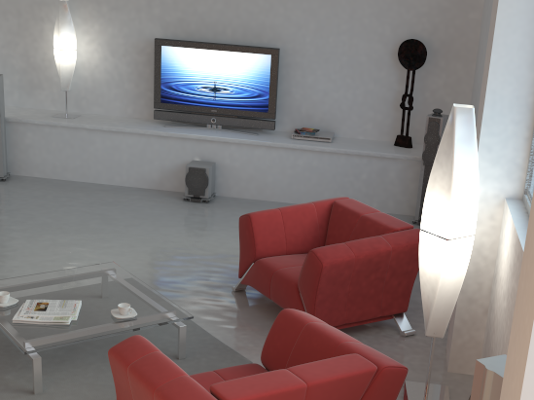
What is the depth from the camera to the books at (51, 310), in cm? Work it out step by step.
Edge pixels: (17, 310), (79, 312)
Real span parallel to the image plane ≈ 38.7 cm
Apparent span = sqrt((79 - 17)^2 + (312 - 310)^2) = 62 px
Focal length ≈ 860 px
Distance = focal length * real span / apparent span = 860 * 38.7 / 62 = 536.8 cm
